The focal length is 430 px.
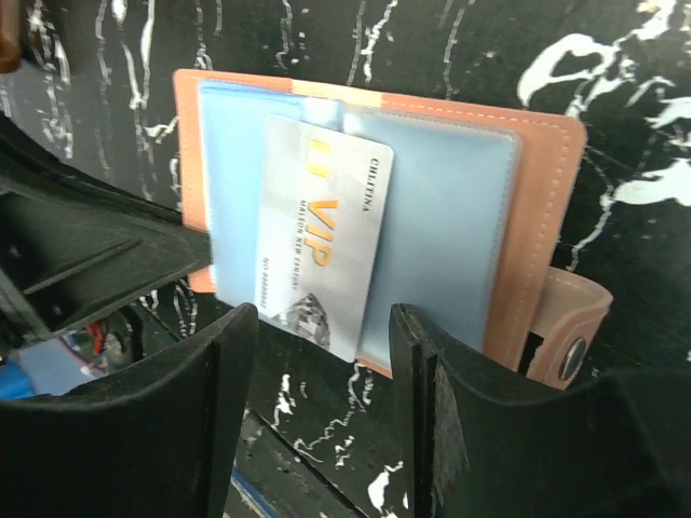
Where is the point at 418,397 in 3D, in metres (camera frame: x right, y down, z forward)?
(0.018, 0.034, 0.107)

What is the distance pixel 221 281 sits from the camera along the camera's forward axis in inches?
8.01

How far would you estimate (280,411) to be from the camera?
22.9 centimetres

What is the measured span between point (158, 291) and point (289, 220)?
0.160 meters

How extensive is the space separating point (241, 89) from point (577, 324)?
0.138 meters

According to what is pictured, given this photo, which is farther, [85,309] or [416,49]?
[85,309]

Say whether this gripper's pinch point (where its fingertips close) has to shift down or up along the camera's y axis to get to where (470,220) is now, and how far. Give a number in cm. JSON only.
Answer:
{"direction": "up", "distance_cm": 2.9}

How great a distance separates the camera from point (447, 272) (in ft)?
0.428

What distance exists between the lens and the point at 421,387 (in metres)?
0.103

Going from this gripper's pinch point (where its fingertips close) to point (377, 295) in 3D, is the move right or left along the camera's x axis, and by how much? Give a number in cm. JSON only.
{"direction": "right", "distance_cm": 1.9}

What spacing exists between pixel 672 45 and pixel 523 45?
32mm

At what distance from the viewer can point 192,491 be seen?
0.081 metres

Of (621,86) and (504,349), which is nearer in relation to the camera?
(621,86)

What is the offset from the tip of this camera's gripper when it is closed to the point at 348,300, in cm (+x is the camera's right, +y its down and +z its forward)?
(0.9, -0.3, 0.9)

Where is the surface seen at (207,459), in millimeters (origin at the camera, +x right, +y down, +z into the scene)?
(-30, 42, 91)

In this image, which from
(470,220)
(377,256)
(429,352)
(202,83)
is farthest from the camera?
(202,83)

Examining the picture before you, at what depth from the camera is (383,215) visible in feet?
0.451

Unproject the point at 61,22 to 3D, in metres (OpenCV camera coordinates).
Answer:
(-0.174, -0.147, 0.256)

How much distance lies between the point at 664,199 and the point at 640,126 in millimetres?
18

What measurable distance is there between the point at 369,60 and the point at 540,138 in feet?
0.205

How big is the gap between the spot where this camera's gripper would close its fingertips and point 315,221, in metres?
0.032

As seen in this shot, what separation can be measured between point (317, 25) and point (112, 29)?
0.474 feet

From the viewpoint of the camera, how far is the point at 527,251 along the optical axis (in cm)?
11.6

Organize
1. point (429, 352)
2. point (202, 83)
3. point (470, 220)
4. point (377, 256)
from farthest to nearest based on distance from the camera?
point (202, 83), point (377, 256), point (470, 220), point (429, 352)

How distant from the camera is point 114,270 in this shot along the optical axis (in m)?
0.190

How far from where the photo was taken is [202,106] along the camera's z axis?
0.564 feet
